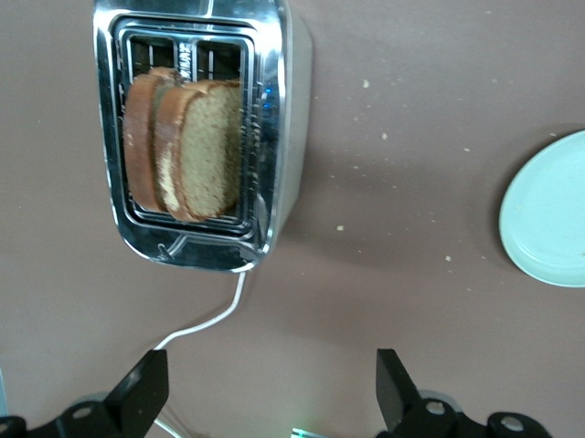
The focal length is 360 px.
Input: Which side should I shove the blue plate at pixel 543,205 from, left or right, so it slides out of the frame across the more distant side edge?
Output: right
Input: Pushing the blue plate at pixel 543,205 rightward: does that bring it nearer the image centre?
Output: no
